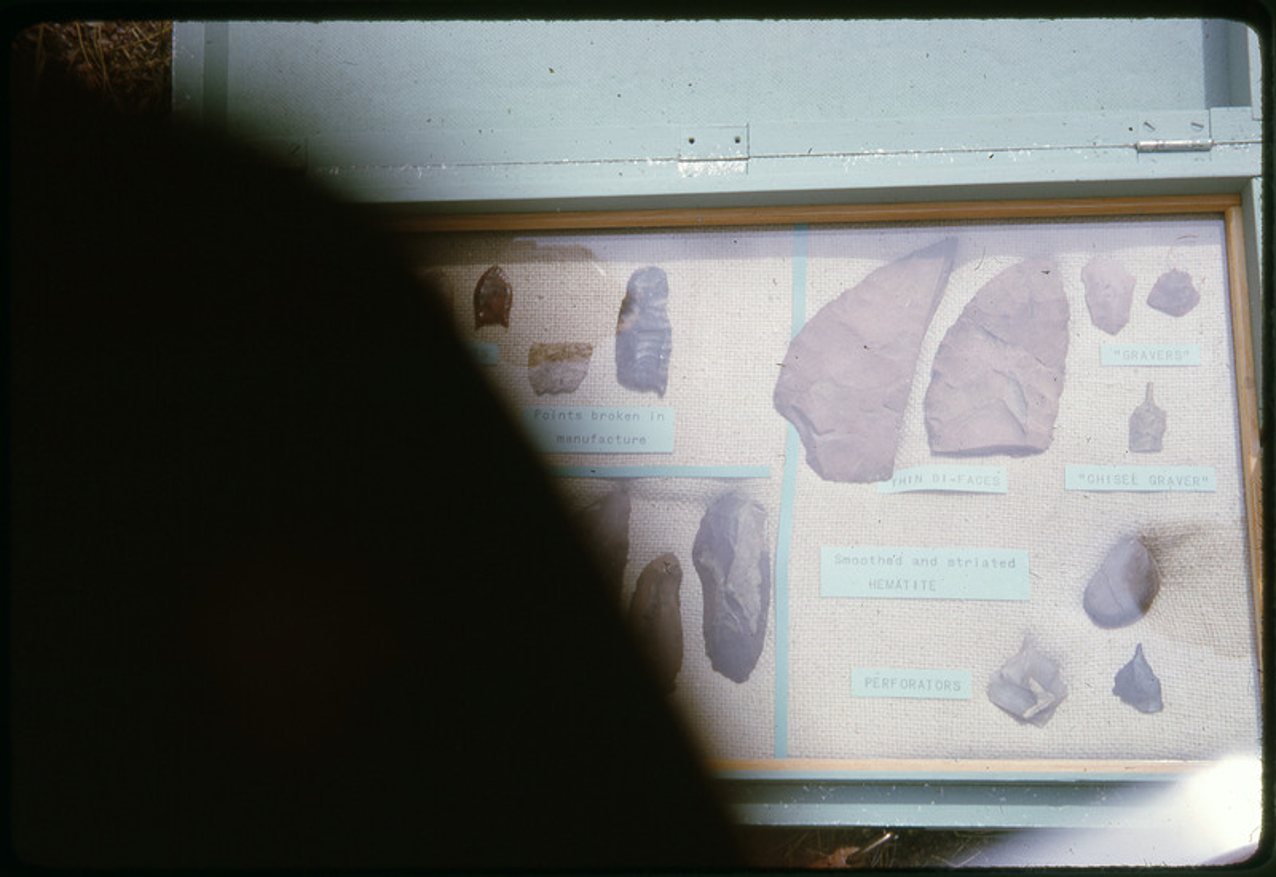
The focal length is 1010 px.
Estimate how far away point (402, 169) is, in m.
0.297
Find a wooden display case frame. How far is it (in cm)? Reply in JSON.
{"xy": [951, 214], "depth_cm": 29.2}
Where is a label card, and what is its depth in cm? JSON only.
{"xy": [924, 573], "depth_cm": 29.1}
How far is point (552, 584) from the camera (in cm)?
29.5
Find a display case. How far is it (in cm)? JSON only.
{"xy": [732, 314], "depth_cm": 29.9}
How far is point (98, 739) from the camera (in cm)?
29.9
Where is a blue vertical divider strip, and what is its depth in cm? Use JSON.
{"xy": [785, 517], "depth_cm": 29.3}
